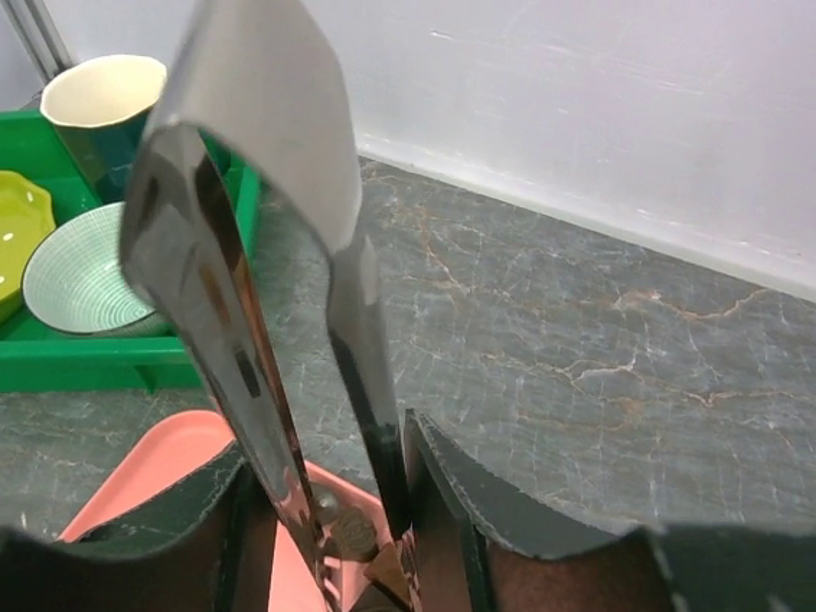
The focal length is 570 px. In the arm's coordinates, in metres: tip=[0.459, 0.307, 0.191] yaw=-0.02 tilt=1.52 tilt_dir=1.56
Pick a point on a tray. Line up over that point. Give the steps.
Tray: pixel (23, 356)
Going straight down, the gripper lands at: (364, 585)
Error right in the picture ≈ -0.184 m
Error up in the picture ≈ 0.110 m
Picture right, in the arm's axes = (cos(yaw), sin(yaw)) = (cos(-0.02), sin(-0.02)) = (1.000, -0.020)
Picture up, in the arm's axes = (-sin(yaw), cos(yaw)) = (0.020, 1.000)
Move = error right × picture right + error up × picture up = -0.184 × (1.000, -0.020) + 0.110 × (0.020, 1.000) = (-0.182, 0.114) m
Target = tip + move = (0.459, 0.307) + (-0.182, 0.114) = (0.277, 0.421) m
Length of the move = √((-0.182)² + 0.114²) = 0.215 m
Already lined up (within 0.02 m)? 0.215 ≥ 0.02, so no
